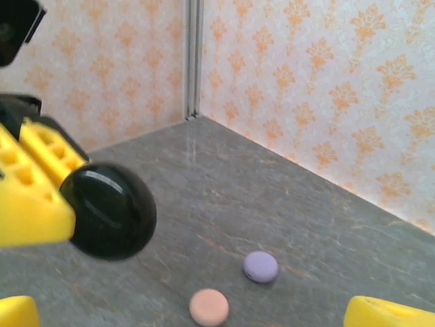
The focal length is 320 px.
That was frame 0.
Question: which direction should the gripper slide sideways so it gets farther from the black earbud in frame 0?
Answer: right

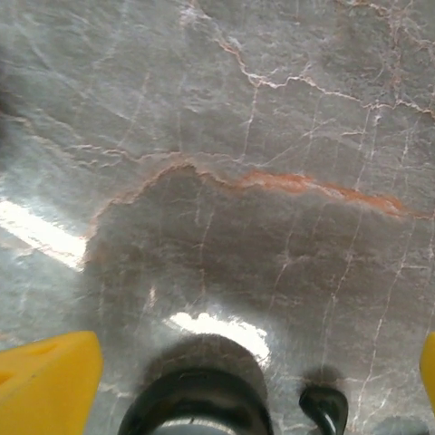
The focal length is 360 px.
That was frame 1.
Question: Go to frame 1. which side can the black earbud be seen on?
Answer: right

